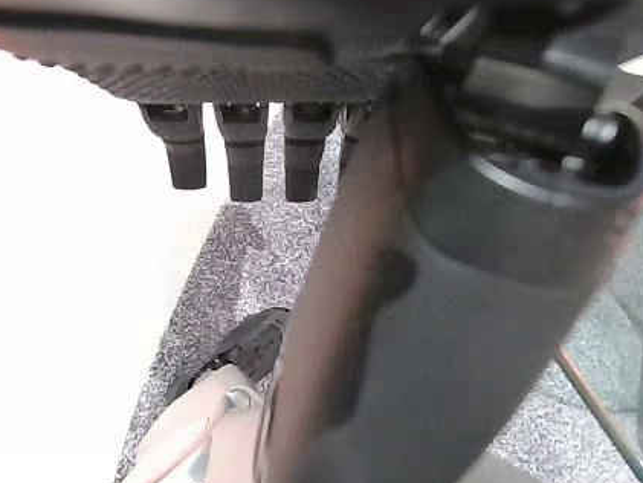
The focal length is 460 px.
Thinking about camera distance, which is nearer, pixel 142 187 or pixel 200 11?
pixel 200 11

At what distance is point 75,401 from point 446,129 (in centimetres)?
63.6

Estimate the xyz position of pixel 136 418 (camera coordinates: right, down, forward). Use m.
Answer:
(-0.230, 0.219, 0.566)

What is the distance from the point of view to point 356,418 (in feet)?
0.228

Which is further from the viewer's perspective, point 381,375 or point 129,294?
point 129,294

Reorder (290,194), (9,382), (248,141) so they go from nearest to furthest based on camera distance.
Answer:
(248,141) < (290,194) < (9,382)

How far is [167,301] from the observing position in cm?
59.4

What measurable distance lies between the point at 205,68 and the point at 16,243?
0.648 metres

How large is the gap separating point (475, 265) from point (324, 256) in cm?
2.4

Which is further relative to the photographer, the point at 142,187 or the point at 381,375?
the point at 142,187

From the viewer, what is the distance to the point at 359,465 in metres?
0.075

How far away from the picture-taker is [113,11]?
4.7cm

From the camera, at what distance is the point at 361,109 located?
0.378 feet

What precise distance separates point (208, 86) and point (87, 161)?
24.52 inches

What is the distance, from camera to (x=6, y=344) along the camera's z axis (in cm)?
55.7

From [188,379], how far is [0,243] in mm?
309

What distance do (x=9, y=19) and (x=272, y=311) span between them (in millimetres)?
571

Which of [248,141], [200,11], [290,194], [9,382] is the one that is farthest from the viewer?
[9,382]

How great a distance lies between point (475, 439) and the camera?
0.068 m

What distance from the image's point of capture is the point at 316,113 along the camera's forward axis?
13.6cm

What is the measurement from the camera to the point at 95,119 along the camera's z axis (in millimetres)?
622

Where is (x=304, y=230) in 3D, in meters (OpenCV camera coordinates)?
(-0.024, -0.015, 0.631)

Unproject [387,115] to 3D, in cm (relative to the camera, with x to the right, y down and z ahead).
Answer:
(0.8, -1.6, 5.9)
